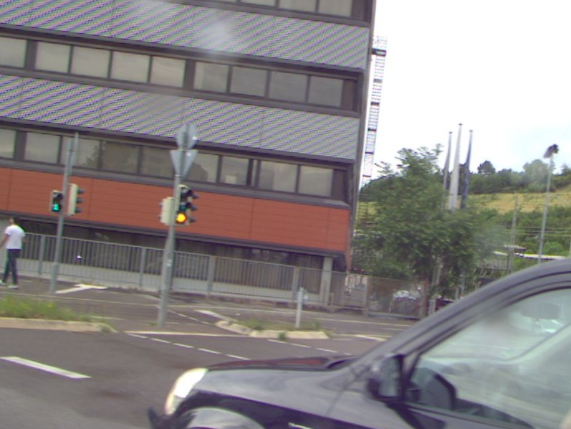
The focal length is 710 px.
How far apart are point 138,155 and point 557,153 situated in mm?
21203

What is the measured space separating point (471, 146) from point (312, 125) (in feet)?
24.8

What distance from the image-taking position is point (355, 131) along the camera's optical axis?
3195 cm

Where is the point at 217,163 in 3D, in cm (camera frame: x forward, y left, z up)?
(3299, 298, 218)

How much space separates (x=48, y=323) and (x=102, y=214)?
64.7 feet

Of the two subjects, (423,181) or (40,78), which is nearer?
(423,181)

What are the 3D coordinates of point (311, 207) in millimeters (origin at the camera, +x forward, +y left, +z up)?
(31749, -1204, 275)

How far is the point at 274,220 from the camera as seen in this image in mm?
31869

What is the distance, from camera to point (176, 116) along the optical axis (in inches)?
1290

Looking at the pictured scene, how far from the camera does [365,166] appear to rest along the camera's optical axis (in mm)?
60777

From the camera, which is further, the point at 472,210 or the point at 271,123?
the point at 271,123

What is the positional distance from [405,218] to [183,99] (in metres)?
11.6

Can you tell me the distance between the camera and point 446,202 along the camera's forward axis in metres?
30.1

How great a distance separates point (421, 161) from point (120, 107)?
13731mm

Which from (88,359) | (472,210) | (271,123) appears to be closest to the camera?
(88,359)

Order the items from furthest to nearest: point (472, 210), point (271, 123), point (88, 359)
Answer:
point (271, 123) > point (472, 210) > point (88, 359)

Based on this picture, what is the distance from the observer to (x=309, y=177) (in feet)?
107

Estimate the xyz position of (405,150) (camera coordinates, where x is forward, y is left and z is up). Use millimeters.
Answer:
(32568, -5600, 2836)

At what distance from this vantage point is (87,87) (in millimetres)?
33232

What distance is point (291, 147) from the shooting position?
32121 mm

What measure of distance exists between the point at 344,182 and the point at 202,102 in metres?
7.46

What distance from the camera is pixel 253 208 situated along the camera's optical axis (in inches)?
1260
